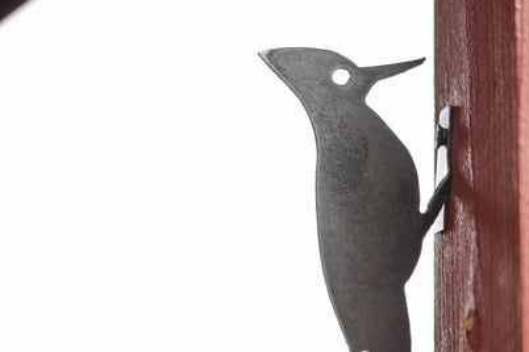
[request] how long is the metal bracket at x=444, y=162
Use millimetres.
[reply] 75 mm
[request] Now find how far the woodpecker statue at x=363, y=214 is from the metal bracket at x=444, y=162. Use millimetres.
[reply] 58 mm
[request] Work out how far the woodpecker statue at x=363, y=214 is from the camera's viewpoint. Use millimetres.
[reply] 891 mm
